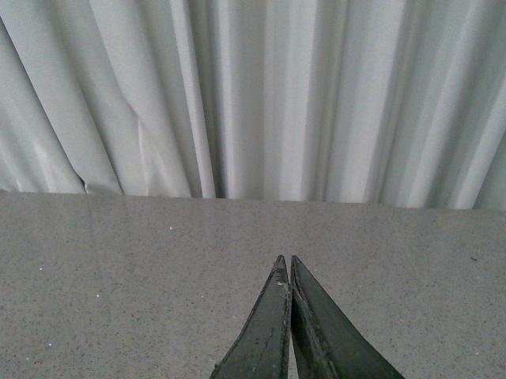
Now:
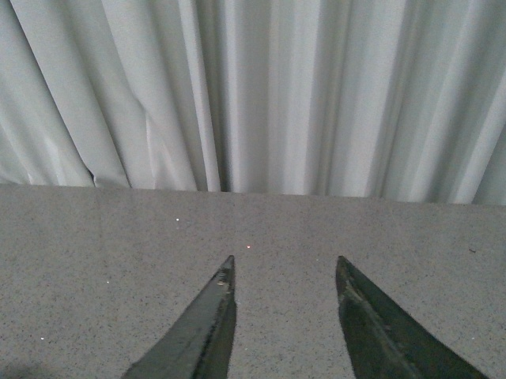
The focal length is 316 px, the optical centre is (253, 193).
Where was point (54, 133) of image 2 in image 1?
[43, 139]
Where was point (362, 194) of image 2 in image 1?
[360, 200]
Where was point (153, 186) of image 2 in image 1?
[146, 193]
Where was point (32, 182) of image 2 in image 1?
[20, 189]
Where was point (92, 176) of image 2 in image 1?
[83, 183]
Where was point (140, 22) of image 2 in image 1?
[130, 25]
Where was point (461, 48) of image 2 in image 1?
[461, 51]
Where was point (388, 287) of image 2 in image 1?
[388, 298]
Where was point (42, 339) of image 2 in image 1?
[27, 359]
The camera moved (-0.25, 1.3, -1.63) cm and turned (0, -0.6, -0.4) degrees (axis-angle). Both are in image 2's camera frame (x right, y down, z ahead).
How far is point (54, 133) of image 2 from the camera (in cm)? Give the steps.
Match in image 1: (43, 139)
Lens distortion: small
With the camera's turn undone = (43, 139) rotated by (0, 0.6, 0.4) degrees = (48, 138)
Shift in x = 48 − 54 = -6 px, too small to triangulate
Depth ≈ 64.7 cm
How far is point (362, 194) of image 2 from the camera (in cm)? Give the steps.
Match in image 1: (360, 200)
Lens distortion: small
With the camera's turn undone = (360, 200) rotated by (0, 0.6, 0.4) degrees = (364, 201)
Shift in y = 201 − 194 = 7 px, too small to triangulate
Depth ≈ 68.5 cm
